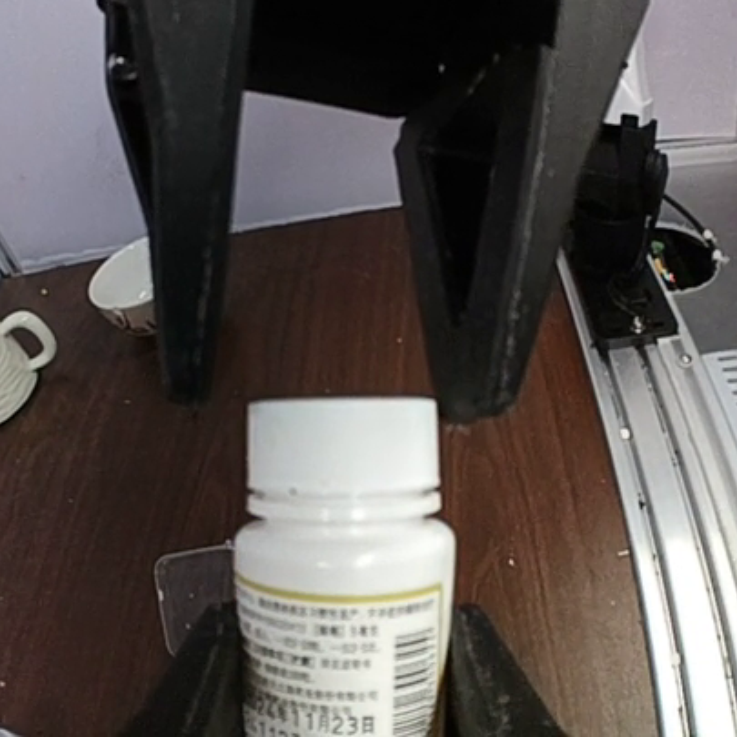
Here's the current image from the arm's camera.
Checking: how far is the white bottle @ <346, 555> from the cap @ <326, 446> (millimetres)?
14 mm
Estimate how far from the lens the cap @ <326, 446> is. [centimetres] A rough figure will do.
8 cm
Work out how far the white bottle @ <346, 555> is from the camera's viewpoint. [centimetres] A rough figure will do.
7 cm
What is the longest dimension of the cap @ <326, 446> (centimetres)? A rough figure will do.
3 cm
